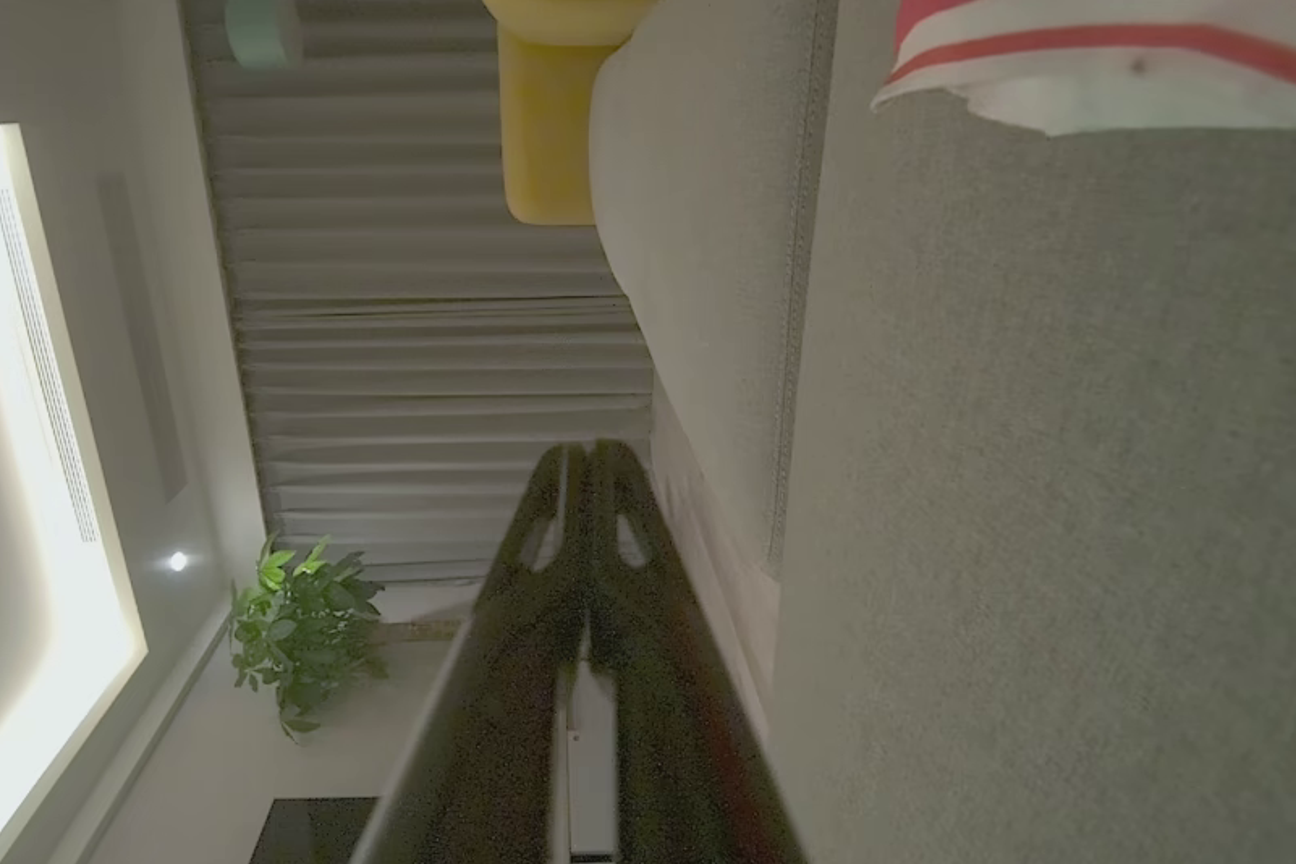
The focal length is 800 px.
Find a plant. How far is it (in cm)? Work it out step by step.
Pixel: (301, 612)
Edge pixels: (238, 679), (365, 581)
Size in the image = √((365 - 238)² + (679 - 581)²) = 160 px
Real size ≈ 69.2 cm
Depth = focal length · real size / size in the image = 800 · 69.2 / 160 = 346.0 cm
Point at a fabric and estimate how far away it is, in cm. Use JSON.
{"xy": [712, 86], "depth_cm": 66.6}
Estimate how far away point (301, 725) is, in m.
3.384
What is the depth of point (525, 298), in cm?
385.1
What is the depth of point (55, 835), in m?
2.857
